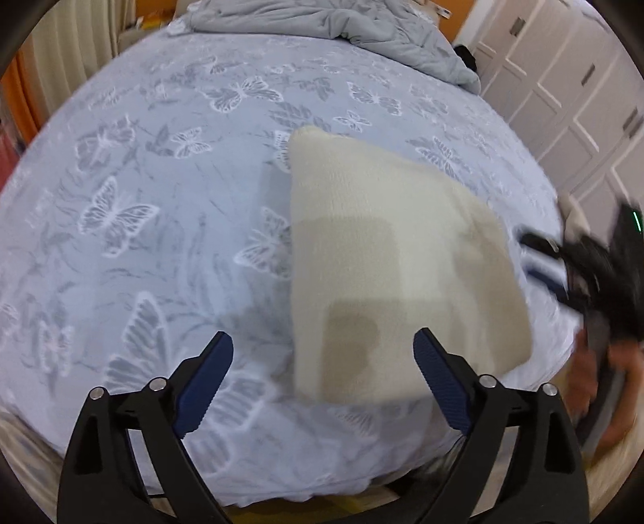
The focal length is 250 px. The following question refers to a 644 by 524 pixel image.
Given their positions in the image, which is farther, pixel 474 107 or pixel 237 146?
pixel 474 107

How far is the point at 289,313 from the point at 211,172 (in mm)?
185

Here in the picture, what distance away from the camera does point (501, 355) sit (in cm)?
17.5

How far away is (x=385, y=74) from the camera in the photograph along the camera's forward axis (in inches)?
22.63

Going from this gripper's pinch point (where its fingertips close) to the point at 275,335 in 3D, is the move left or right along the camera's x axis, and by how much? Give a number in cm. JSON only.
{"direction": "left", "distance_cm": 3.8}

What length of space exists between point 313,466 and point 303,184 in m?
0.242

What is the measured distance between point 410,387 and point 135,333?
22.5 centimetres

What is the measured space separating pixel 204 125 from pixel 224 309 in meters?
0.270

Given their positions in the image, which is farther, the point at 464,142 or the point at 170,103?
the point at 464,142

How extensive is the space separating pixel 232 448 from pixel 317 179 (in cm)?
23.5

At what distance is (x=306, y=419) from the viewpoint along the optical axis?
173 mm

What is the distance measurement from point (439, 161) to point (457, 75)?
0.885m

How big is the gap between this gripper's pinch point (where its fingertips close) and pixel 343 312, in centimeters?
3.1

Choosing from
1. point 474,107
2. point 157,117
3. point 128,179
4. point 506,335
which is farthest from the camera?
point 474,107

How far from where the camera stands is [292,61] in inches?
18.58

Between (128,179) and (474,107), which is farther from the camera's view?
(474,107)

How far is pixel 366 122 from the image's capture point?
1.254 feet

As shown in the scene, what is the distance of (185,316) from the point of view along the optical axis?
7.28 inches

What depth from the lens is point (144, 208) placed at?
8.47 inches

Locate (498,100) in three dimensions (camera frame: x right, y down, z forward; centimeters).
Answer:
(144.9, -131.7, 130.4)

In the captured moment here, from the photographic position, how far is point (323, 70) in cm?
47.4

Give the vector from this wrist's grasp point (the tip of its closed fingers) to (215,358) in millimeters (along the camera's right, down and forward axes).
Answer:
(-43, 4, -41)

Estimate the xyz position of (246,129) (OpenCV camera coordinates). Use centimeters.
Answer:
(-10.5, -18.7, 30.4)

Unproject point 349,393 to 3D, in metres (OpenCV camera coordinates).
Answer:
(0.018, 0.084, 0.143)

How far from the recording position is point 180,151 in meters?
0.260

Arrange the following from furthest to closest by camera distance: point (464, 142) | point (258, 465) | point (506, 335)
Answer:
point (464, 142)
point (506, 335)
point (258, 465)

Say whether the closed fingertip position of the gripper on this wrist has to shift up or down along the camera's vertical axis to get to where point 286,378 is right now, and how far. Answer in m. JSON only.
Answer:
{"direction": "down", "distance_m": 0.059}
